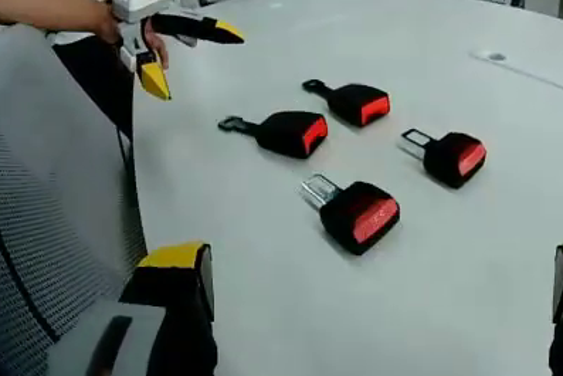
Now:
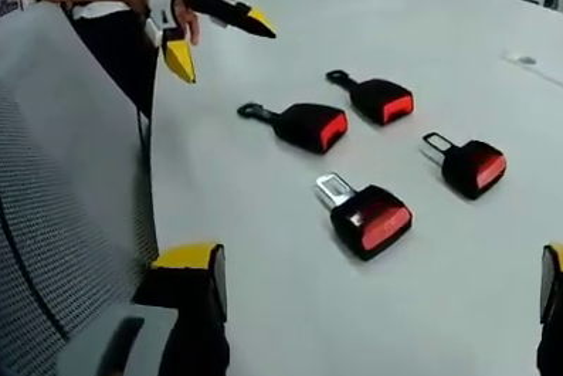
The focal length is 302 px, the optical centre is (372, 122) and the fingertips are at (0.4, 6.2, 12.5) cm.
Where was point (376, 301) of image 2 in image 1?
[370, 296]
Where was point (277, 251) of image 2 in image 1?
[268, 253]
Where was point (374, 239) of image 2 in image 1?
[364, 232]
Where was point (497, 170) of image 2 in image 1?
[477, 158]
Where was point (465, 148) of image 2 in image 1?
[444, 140]
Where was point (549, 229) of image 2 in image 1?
[537, 213]
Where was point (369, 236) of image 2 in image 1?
[359, 229]
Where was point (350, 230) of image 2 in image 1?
[340, 226]
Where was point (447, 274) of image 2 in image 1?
[439, 261]
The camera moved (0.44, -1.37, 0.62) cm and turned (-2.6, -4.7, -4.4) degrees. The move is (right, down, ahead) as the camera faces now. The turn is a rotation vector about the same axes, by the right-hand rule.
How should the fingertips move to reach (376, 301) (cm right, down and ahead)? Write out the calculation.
In image 1: (370, 296)
Lens distortion: too large to triangulate
Depth: about 17.9 cm
Right of the camera: about 0.3 cm
Down from the camera: about 12.1 cm
Offset = (right, down, depth) - fingertips = (0.3, 12.1, 17.9) - (0.4, 6.2, 12.5) = (-0.1, 5.9, 5.4) cm
Between the fingers? no
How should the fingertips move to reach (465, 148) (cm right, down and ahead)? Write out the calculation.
In image 1: (444, 140)
Lens distortion: small
With the camera's turn undone = (444, 140) rotated by (2.6, 4.7, 4.4) degrees = (469, 133)
Shift in y = 133 - 148 = -15 px
Pixels from centre = 133 - 122 = 11 px
Depth = (focal length * move down - pixels from centre * move ahead) / shift = (302 * (-1.37) - 11 * 0.62) / (-15) = (-413.74 - 6.82) / (-15) = -420.56 / (-15) = 28.0 cm
Right of the camera: about 9.0 cm
Down from the camera: about 2.5 cm
Offset = (right, down, depth) - fingertips = (9.0, 2.5, 28.0) - (0.4, 6.2, 12.5) = (8.6, -3.7, 15.5) cm
Between the fingers? no
